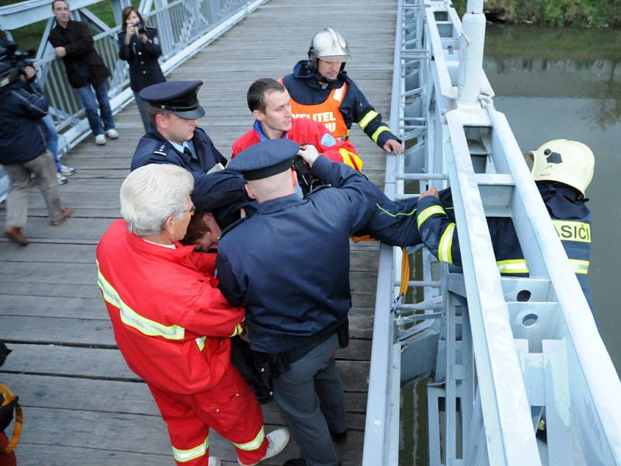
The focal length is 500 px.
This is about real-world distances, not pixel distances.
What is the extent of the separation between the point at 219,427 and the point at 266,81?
5.59 feet

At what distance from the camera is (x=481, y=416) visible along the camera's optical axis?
5.05 ft

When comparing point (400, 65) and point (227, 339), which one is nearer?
point (227, 339)

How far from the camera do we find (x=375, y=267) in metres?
3.77

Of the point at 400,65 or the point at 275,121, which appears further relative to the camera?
the point at 400,65

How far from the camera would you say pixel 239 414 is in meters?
2.16

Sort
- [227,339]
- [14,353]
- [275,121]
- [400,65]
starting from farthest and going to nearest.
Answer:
[400,65] > [14,353] > [275,121] > [227,339]

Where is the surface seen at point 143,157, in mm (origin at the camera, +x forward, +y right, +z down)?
(2508, -834, -377)

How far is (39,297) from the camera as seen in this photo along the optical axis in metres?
3.73

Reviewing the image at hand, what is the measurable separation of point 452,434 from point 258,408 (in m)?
1.12

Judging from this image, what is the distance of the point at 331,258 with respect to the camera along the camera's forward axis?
1928mm

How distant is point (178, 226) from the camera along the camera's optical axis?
1850mm

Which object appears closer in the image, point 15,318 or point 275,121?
point 275,121

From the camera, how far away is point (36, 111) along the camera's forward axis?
391cm

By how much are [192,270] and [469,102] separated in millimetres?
1443

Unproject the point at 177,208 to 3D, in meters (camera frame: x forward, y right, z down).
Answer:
(1.80, -0.48, -0.09)

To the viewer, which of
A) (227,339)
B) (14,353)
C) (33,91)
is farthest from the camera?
(33,91)

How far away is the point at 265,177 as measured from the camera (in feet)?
6.02

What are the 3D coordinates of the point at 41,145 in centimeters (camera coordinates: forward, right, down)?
(407, -218, -71)

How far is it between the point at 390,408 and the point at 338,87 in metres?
2.15

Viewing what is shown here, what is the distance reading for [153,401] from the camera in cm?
285

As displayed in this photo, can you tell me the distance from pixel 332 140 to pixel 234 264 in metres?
1.32

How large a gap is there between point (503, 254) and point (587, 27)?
25167 mm
